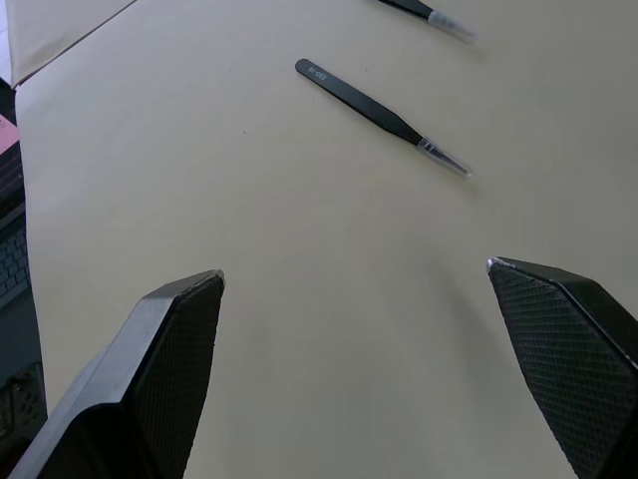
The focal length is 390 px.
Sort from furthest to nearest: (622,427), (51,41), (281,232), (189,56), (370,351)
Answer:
(51,41) > (189,56) > (281,232) > (370,351) > (622,427)

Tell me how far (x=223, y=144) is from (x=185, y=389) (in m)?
0.140

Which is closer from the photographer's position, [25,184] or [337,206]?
[337,206]

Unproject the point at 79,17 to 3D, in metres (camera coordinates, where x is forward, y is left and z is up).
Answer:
(0.285, 0.176, 0.162)

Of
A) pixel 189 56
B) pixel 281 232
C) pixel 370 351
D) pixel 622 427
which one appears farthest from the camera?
pixel 189 56

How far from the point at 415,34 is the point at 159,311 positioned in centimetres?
17.0

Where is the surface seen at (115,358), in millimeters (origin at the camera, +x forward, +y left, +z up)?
(60, 32, -19)

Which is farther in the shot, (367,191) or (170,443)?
(367,191)

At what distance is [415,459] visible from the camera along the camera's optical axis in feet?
0.359

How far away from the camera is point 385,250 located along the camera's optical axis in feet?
0.476

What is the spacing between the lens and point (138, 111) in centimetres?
22.1

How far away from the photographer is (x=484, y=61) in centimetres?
16.3

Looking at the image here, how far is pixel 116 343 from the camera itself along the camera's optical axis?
0.063 m

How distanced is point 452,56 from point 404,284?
0.104m

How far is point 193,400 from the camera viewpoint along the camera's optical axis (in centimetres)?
7.7

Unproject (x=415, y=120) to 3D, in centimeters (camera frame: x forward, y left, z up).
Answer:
(16.3, -4.0, 4.9)

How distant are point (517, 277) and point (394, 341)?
0.183ft

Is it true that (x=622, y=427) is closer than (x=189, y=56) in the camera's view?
Yes

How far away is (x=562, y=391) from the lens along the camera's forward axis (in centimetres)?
7.2

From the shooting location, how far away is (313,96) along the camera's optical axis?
185 millimetres

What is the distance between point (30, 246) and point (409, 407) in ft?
0.680

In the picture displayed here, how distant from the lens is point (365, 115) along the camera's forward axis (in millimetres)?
171
